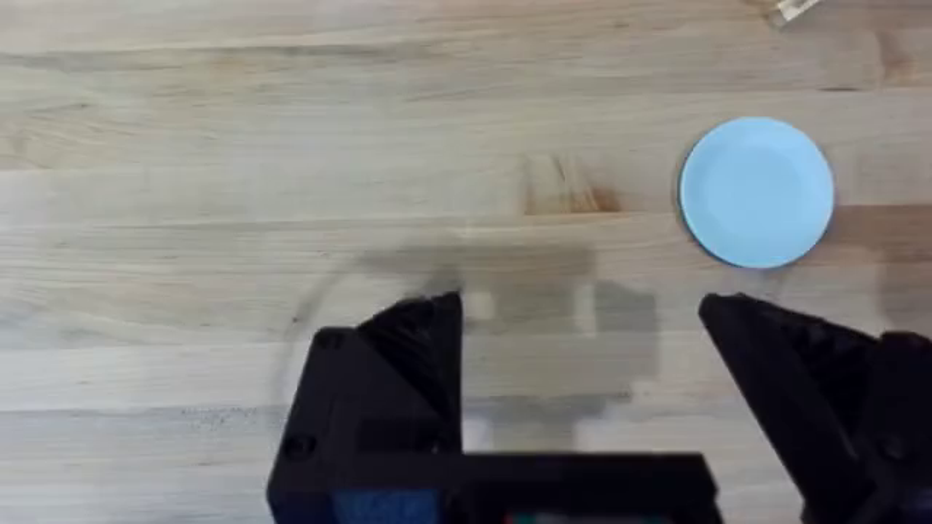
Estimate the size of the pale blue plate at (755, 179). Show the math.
Physical span ≈ 11.5 cm
Edge pixels: (679, 192), (833, 192)
Span in the image = 833 - 679 = 154 px
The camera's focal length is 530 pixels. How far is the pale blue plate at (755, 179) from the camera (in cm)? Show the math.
Depth = focal length × physical span / span in the image = 530 × 11.5 / 154 = 39.6 cm
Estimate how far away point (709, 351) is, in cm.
40.1
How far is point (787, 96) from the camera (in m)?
0.410
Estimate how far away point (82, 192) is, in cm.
40.8
